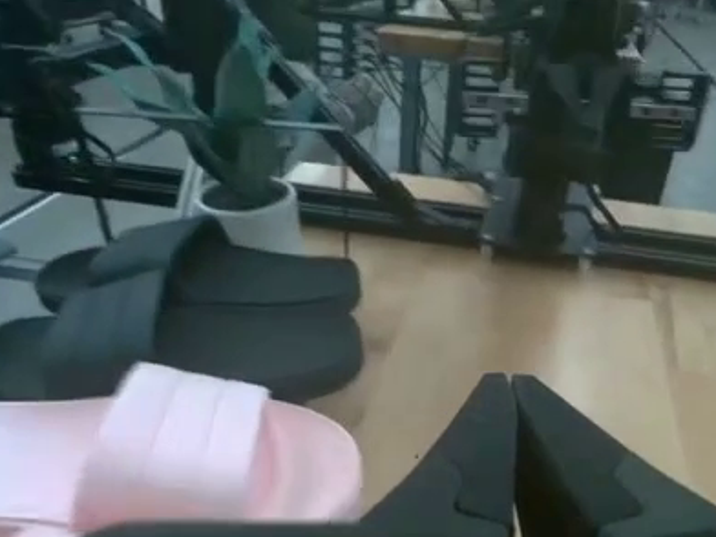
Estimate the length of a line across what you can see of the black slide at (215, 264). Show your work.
Real size ≈ 23.4 cm
Endpoints: (46, 264), (355, 264)
Size in pixels = 355 − 46 = 309 px
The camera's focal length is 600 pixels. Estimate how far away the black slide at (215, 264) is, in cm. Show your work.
Depth = focal length × real size / size in pixels = 600 × 23.4 / 309 = 45.4 cm
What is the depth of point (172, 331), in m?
0.384
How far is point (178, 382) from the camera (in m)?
0.314
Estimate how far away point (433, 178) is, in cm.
79.3
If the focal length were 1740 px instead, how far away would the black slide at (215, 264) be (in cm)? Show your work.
Depth = focal length × real size / size in pixels = 1740 × 23.4 / 309 = 131.8 cm
